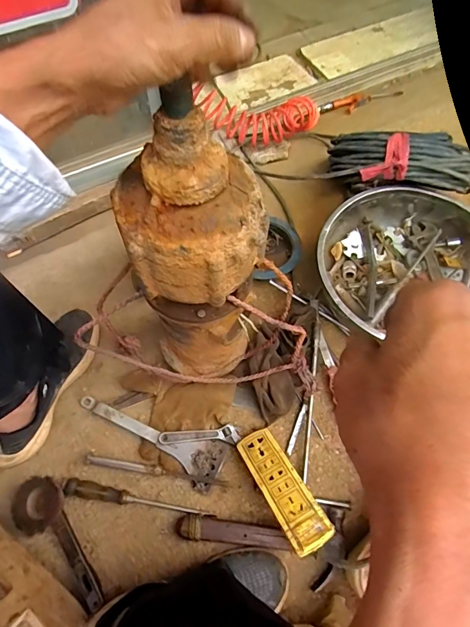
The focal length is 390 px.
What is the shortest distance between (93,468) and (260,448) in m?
0.278

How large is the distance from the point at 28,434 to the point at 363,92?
1.223m

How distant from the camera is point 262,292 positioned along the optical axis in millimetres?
791

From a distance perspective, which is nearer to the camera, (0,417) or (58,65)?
(58,65)

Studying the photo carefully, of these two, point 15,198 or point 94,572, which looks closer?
point 15,198

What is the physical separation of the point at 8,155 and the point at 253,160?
0.794m

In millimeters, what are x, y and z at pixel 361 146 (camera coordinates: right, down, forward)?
(237, -314, 737)

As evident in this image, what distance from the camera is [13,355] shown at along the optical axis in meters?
0.522

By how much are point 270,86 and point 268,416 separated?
3.256ft

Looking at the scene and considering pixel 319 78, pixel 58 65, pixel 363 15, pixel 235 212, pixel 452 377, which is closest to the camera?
pixel 452 377

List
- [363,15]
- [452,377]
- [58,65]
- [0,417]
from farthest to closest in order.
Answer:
[363,15] > [0,417] > [58,65] > [452,377]

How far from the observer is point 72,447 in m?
0.668

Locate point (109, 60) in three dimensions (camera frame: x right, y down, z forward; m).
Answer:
(-0.078, -0.158, 0.245)

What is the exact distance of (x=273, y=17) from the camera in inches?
51.42

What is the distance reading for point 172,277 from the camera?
15.97 inches

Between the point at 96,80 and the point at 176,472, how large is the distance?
1.871 feet

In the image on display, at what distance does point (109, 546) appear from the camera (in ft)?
1.985

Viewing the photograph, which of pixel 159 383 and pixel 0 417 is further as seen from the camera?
pixel 159 383

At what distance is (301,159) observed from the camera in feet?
3.180

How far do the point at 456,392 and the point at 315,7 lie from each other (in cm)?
171.9

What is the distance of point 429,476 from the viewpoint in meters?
0.113

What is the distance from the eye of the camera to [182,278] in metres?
0.406

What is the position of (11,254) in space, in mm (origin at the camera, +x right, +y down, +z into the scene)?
(-493, -130, 865)
